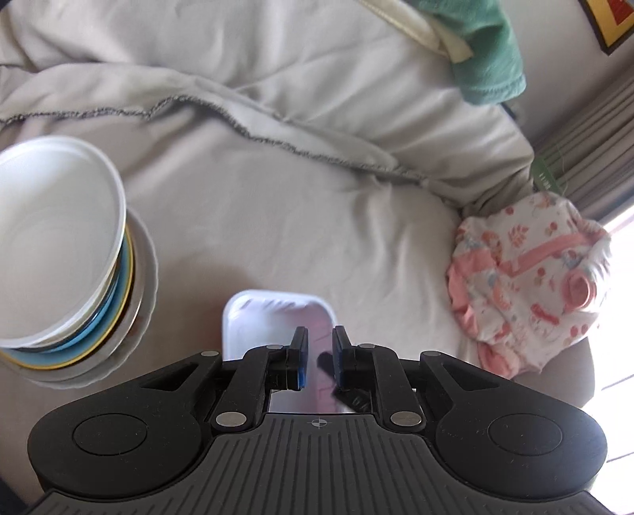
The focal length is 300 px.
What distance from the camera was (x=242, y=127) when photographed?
1.290 ft

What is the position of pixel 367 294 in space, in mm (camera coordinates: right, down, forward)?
(65, 42, 394)

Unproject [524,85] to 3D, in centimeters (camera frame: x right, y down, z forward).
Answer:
(39.6, -34.2, 39.2)

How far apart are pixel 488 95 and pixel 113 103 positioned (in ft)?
1.985

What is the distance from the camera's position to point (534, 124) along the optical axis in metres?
0.760

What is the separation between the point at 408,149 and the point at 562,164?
24.97 inches

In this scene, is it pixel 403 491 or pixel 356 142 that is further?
pixel 356 142

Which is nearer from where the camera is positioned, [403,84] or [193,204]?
[193,204]

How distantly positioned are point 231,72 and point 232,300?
14.60 inches

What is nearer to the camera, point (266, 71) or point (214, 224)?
point (214, 224)

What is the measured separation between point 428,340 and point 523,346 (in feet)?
0.836

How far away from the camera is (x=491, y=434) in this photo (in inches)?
1.96

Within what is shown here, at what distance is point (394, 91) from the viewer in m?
0.463

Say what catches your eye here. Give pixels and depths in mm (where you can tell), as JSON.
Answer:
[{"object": "pink flower-printed garment", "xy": [527, 285], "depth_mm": 530}, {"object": "pale grey fabric cover", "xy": [277, 218], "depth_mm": 371}, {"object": "white bowl", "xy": [56, 222]}, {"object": "green cloth", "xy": [491, 52], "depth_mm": 325}, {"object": "pale wide plate", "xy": [149, 269], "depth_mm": 219}]

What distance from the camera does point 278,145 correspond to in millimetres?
436

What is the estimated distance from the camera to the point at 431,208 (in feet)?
2.026

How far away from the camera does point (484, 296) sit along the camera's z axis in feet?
1.692

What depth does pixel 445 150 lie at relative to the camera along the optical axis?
58.5 cm
